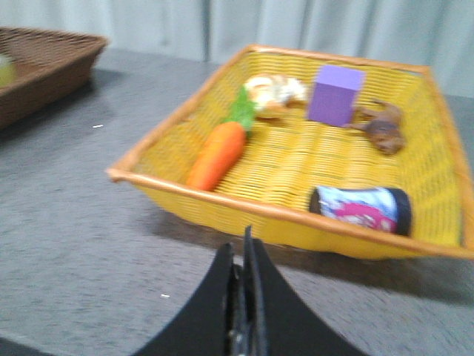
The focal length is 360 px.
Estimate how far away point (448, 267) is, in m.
0.317
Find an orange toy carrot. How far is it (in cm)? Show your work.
Position in the image: (224, 144)
Opposite edges: (211, 133), (241, 153)
Size in the image = sqrt((241 - 211)^2 + (153 - 133)^2) = 36 px
True size: about 4.2 cm
Distance from the camera = focal length * true size / size in the image = 360 * 4.2 / 36 = 42.0 cm
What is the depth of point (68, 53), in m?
0.654
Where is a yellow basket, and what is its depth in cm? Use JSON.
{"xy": [293, 155], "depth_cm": 45.5}
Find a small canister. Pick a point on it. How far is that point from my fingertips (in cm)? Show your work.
Where the fingertips would meet: pixel (244, 269), depth: about 11.7 cm
Small canister: pixel (379, 208), depth: about 30.0 cm
Forward = object depth - fingertip depth = 30.0 - 11.7 = 18.3 cm
Right of the fingertips: about 11.5 cm
Down from the fingertips: about 0.0 cm
Distance = sqrt(forward^2 + right^2 + down^2) = sqrt(18.3^2 + 11.5^2 + 0.0^2) = 21.6 cm
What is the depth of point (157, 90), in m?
0.634
